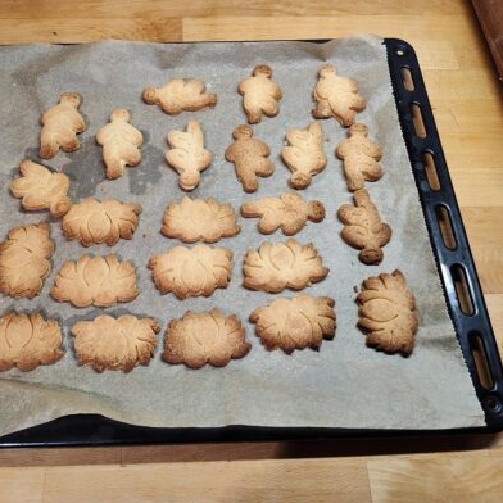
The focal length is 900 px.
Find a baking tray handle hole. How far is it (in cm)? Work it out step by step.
Location: (483, 368)
Edges: (472, 332), (494, 411)
Size in pixels = √((494 − 472)² + (411 − 332)²) = 82 px
True size ≈ 6.1 cm
Distance from the camera = focal length × true size ÷ size in pixels = 900 × 6.1 ÷ 82 = 67.0 cm
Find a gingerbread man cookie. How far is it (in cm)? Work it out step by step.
Location: (119, 144)
Edges: (116, 179), (121, 109)
Size in pixels = √((121 − 116)² + (179 − 109)²) = 70 px
True size ≈ 5.9 cm
Distance from the camera = focal length × true size ÷ size in pixels = 900 × 5.9 ÷ 70 = 75.9 cm
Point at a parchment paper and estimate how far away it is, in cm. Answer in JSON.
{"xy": [162, 386], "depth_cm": 66.2}
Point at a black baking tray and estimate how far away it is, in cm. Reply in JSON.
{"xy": [442, 249], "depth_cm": 71.9}
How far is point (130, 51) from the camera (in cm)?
82.7
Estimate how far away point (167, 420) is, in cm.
64.5
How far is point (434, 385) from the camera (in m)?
0.658
